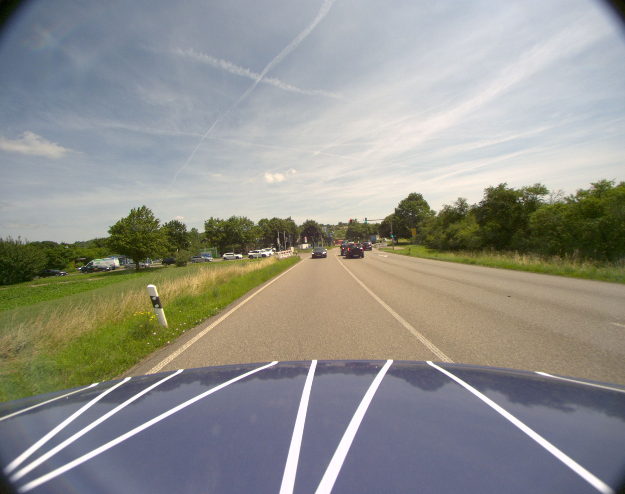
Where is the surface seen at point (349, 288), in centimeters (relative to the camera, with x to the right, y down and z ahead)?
(143, 160, 858)

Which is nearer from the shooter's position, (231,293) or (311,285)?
(231,293)

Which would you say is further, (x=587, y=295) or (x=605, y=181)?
(x=605, y=181)

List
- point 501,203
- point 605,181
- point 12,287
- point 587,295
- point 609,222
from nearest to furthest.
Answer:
point 587,295, point 609,222, point 605,181, point 501,203, point 12,287

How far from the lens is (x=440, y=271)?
11818mm

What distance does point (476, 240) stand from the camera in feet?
89.1

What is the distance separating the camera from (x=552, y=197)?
18567 mm

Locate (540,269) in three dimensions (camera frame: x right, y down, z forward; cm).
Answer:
(1053, 103, 1017)

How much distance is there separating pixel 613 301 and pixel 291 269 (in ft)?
47.0

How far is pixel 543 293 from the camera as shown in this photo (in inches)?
252

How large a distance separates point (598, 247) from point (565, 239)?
110 inches

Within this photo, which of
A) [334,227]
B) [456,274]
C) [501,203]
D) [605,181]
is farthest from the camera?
[334,227]

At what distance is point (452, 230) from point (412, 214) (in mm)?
33297

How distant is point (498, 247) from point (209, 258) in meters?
47.9

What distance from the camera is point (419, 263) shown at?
16.4 metres

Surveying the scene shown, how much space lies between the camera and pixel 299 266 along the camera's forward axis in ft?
62.5

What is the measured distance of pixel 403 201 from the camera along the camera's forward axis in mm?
63784

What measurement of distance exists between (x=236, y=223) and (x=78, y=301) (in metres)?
52.2

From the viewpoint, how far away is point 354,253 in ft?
77.1

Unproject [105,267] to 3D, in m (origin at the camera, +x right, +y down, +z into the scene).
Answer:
(-40.81, 4.10, 44.33)

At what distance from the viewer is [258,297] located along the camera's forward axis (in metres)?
7.67

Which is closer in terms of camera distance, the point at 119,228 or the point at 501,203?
the point at 501,203

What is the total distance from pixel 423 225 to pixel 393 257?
111 feet
